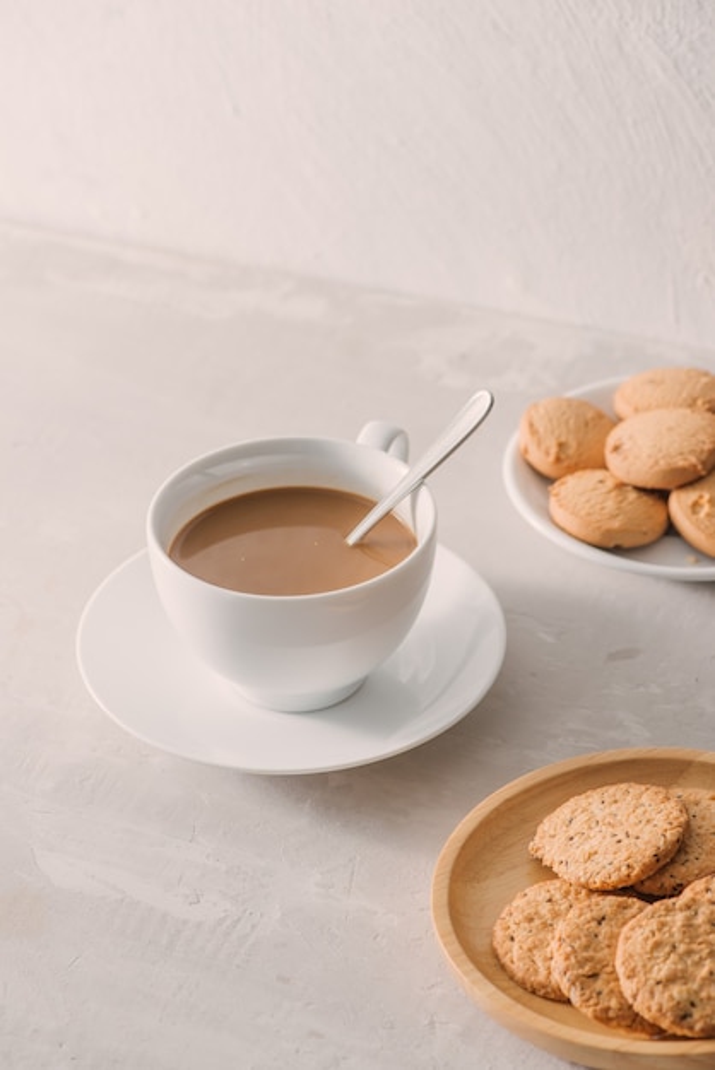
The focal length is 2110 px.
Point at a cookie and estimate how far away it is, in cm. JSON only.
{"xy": [611, 834], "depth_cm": 65.9}
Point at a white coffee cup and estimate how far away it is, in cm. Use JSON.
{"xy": [295, 623], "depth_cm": 69.2}
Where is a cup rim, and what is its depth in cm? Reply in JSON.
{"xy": [265, 443], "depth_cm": 76.3}
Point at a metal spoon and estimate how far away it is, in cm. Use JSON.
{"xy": [428, 460], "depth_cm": 73.7}
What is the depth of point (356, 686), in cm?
73.7
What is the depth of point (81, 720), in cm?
75.9
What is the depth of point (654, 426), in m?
0.856
